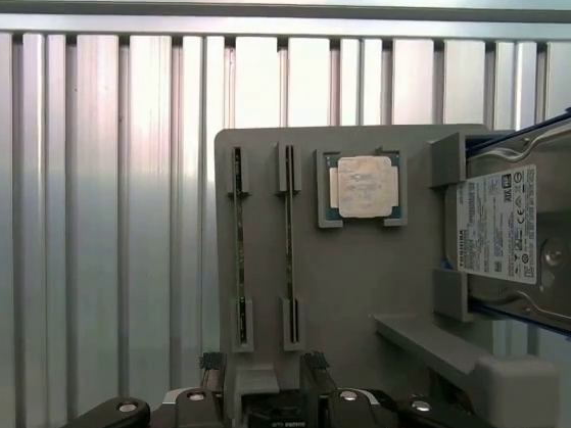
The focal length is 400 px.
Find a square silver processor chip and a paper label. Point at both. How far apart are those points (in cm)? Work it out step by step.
Square silver processor chip: at (365, 183), depth ≈ 28.4 cm
Paper label: at (496, 203), depth ≈ 23.3 cm
Gap in the image plane ≈ 6.5 cm
Depth gap = 28.4 − 23.3 = 5.1 cm
Straight-line distance = √(gap in the image plane² + depth gap²) = √(6.5² + 5.1²) = 8.3 cm
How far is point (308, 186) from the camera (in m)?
0.29
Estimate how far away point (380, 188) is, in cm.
28.5
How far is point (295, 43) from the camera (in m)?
0.30
